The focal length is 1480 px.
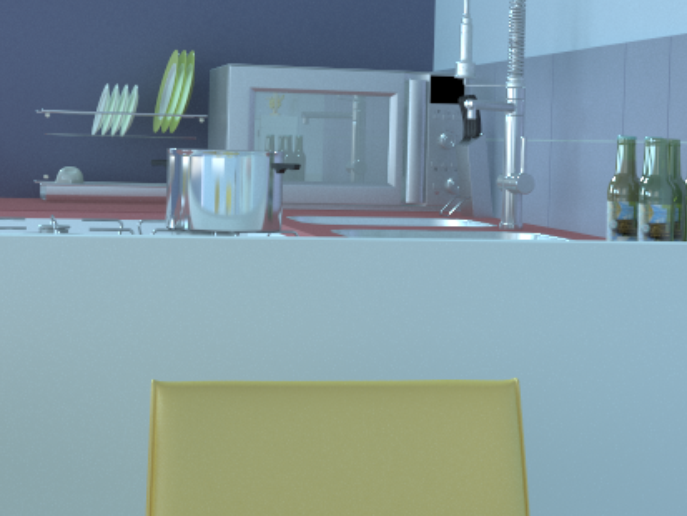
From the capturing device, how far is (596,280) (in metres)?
1.87

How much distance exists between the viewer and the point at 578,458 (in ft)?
6.18

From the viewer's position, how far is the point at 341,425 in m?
1.36

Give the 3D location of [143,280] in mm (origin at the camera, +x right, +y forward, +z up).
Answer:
(-234, 1747, -26)

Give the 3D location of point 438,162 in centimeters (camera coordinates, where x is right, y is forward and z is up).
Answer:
(24, 370, 24)

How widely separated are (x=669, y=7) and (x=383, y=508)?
1504mm

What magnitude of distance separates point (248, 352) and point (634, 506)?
54 centimetres

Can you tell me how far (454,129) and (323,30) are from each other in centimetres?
53

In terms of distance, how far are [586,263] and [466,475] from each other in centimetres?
57

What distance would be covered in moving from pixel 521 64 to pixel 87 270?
1472 mm

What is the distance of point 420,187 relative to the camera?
368cm

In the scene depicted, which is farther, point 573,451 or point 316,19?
point 316,19

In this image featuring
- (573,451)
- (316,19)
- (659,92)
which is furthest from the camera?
(316,19)

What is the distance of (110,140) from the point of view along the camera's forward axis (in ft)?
12.8

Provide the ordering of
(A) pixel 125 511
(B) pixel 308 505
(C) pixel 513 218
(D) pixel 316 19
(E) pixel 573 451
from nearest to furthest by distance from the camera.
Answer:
1. (B) pixel 308 505
2. (A) pixel 125 511
3. (E) pixel 573 451
4. (C) pixel 513 218
5. (D) pixel 316 19

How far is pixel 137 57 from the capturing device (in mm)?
3891

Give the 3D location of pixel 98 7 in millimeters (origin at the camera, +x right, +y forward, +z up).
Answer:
(-641, 3859, 657)

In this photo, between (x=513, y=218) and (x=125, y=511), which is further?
(x=513, y=218)

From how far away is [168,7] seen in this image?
12.8ft

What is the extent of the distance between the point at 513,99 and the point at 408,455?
1.72 m

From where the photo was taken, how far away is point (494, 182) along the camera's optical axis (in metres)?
3.50

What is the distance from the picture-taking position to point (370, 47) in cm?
402

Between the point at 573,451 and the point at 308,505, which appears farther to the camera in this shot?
the point at 573,451
